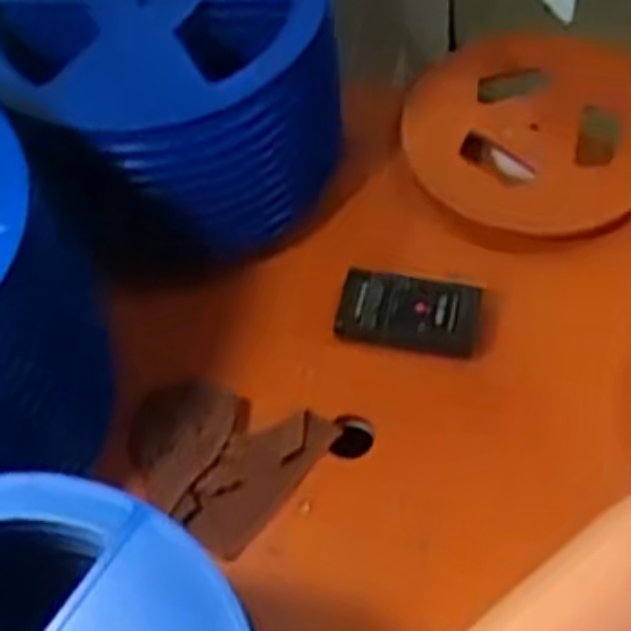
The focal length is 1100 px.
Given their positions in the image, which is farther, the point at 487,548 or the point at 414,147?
the point at 414,147

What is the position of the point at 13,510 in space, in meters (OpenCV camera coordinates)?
(-0.182, 0.118, 0.687)

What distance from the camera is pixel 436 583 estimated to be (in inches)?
34.60

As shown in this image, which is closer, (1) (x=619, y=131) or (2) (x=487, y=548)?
(2) (x=487, y=548)

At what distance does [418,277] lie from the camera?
0.99m

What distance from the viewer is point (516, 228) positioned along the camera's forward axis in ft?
3.34

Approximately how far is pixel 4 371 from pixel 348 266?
1.063 ft

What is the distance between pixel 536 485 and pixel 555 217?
0.862ft

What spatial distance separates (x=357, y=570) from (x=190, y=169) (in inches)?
13.92

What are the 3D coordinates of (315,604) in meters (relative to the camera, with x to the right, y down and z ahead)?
(0.000, 0.228, 0.874)

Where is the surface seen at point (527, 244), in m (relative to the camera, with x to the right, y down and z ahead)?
(0.197, -0.066, 1.016)

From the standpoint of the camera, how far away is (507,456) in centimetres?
91.9

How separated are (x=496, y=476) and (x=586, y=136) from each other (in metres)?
0.34

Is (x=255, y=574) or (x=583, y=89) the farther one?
(x=583, y=89)

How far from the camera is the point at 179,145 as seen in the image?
2.988 ft

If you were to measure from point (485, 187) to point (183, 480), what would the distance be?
390mm

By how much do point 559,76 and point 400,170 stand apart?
19.5 cm

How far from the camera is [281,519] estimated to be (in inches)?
35.76

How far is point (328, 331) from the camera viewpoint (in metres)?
0.98

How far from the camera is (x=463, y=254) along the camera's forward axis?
1.03 m

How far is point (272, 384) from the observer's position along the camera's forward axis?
0.97 m
